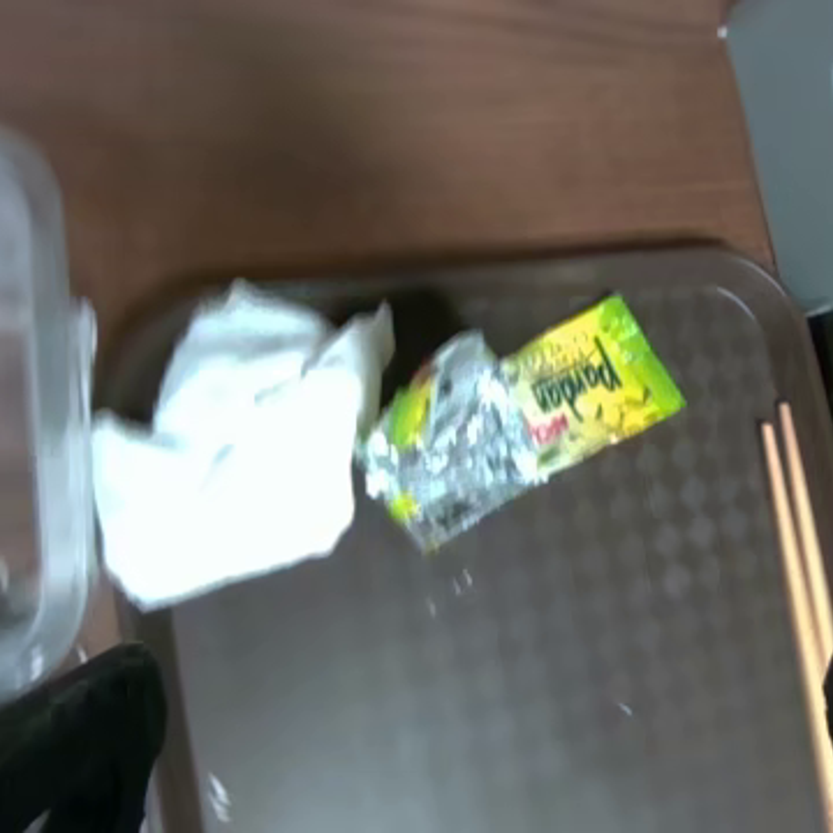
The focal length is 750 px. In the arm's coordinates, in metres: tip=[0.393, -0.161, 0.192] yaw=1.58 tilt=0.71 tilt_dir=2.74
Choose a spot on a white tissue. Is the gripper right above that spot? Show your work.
White tissue: pixel (225, 500)
Spot straight below the gripper: (322, 600)
Offset right in the picture ≈ -0.036 m
Offset up in the picture ≈ 0.034 m
Picture right, in the arm's axes = (cos(yaw), sin(yaw)) = (cos(1.58), sin(1.58)) = (-0.009, 1.000)
Picture up, in the arm's axes = (-sin(yaw), cos(yaw)) = (-1.000, -0.009)
Move = offset right * picture right + offset up * picture up = -0.036 * (-0.009, 1.000) + 0.034 * (-1.000, -0.009) = (-0.034, -0.036) m
Goal = tip + move = (0.393, -0.161) + (-0.034, -0.036) = (0.359, -0.197) m
Distance to move = sqrt((-0.034)^2 + (-0.036)^2) = 0.050 m
Lined up (within 0.02 m)? 0.050 >= 0.02, so no
